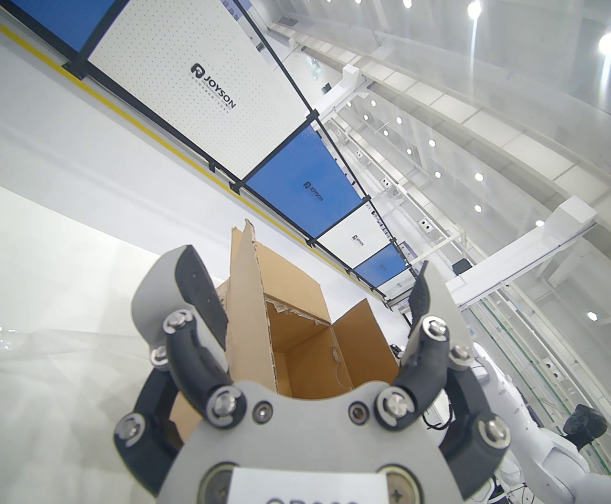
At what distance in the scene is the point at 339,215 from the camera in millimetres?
3222

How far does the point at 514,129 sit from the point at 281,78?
7458 mm

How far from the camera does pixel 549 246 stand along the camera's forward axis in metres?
5.187

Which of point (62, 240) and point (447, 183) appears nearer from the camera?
point (62, 240)

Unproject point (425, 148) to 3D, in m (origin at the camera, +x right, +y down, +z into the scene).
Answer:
(4.062, -3.748, 8.071)

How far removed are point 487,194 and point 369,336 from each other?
8589 mm

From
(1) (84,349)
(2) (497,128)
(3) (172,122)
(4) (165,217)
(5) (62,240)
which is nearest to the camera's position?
(1) (84,349)

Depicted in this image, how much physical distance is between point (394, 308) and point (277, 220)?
459.5 cm

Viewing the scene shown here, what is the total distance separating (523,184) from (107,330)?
29.095 ft

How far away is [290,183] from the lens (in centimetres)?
261.0

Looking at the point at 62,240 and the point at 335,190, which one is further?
the point at 335,190

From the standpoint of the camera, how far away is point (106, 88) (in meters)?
1.589

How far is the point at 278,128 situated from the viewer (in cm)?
213.2

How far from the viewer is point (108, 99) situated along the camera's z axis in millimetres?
1544

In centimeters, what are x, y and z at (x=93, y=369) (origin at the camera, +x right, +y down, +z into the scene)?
(-28.2, 15.1, 27.4)

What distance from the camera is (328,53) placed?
27.314ft

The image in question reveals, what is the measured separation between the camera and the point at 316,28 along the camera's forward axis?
8.119 meters

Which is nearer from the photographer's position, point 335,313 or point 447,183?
point 335,313

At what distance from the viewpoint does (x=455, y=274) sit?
6.651 meters

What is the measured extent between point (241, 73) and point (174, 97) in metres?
0.561

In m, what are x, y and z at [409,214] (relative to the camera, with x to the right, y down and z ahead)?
(3.298, -1.273, 7.658)

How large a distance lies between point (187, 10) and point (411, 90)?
8.417m

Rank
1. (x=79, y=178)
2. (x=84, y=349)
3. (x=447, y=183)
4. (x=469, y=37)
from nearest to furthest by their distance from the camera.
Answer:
(x=84, y=349), (x=79, y=178), (x=469, y=37), (x=447, y=183)
